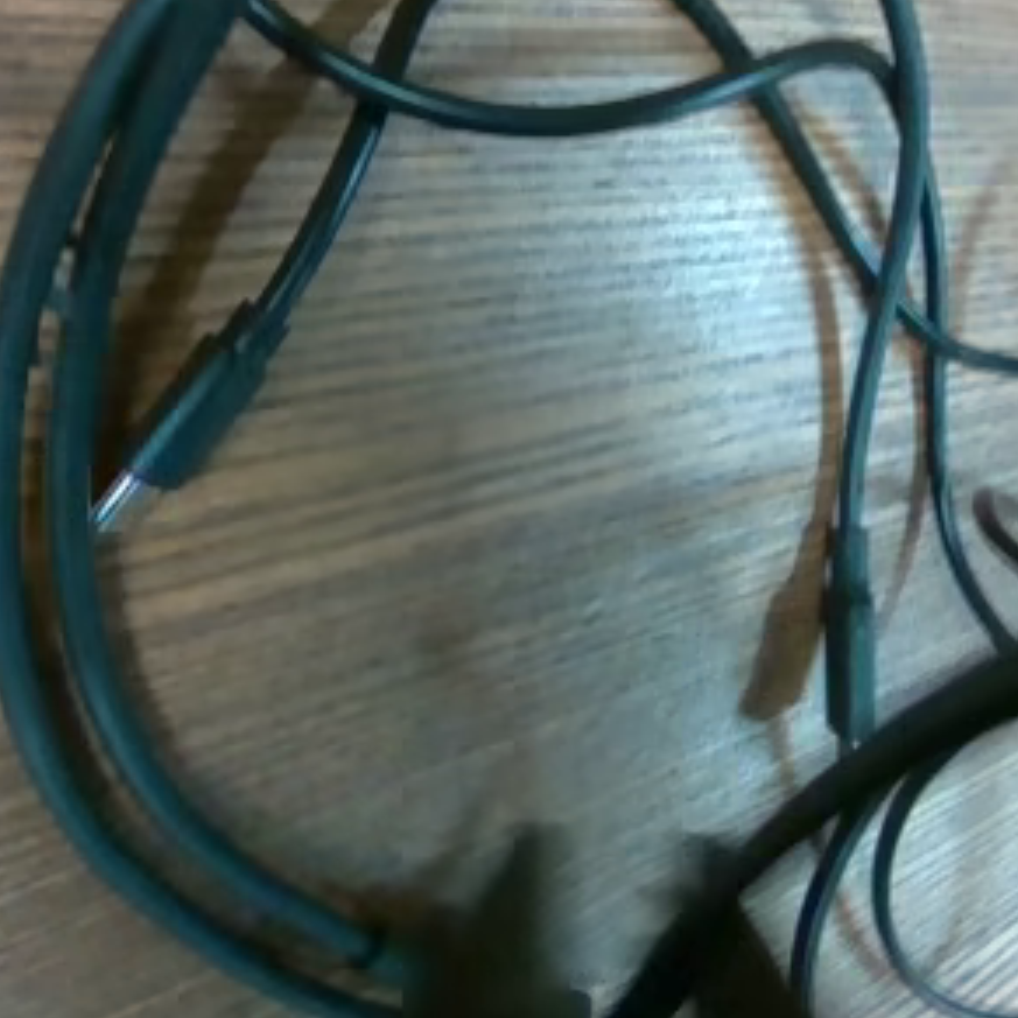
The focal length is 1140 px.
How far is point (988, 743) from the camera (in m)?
0.238
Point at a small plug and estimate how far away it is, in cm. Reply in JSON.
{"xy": [211, 393], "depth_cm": 12.0}
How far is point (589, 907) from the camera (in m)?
0.174
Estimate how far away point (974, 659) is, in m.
0.228
